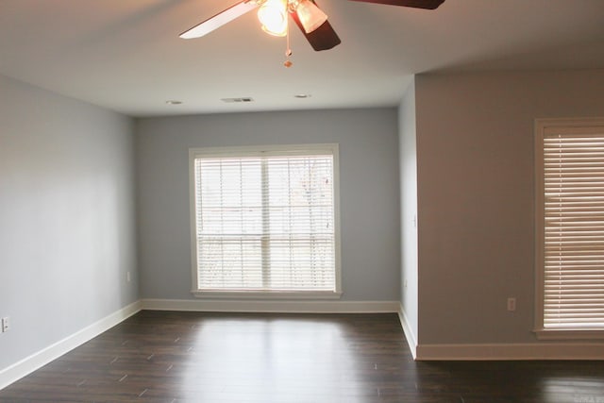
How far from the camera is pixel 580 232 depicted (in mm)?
3307

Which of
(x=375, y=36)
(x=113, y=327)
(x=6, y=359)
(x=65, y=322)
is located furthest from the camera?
(x=113, y=327)

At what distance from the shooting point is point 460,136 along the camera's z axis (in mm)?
3328

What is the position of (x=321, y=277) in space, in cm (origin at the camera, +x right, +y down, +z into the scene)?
(24, 92, 479)

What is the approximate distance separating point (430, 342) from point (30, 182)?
368 centimetres

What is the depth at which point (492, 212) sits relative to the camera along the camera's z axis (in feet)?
10.9

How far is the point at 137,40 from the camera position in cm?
243

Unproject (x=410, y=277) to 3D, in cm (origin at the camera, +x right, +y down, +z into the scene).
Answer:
(106, 75, 384)

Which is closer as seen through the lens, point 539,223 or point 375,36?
point 375,36

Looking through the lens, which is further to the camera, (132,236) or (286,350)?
(132,236)

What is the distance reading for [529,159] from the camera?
3295 mm

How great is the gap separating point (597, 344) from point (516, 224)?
1.22 metres

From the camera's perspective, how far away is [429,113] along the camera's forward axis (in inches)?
131

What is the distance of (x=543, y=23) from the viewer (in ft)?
7.54

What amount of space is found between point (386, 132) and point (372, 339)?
2350mm

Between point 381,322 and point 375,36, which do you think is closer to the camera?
point 375,36

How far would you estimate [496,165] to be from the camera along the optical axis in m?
3.32

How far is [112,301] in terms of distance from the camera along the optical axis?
446cm

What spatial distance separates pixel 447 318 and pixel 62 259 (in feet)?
11.7

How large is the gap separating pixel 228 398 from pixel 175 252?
2552 mm

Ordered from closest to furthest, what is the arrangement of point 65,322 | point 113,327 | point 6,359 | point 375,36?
point 375,36
point 6,359
point 65,322
point 113,327

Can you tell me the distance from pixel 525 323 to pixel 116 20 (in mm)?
3743

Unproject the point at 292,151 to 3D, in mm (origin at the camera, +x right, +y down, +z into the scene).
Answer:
(-120, -608, 4758)
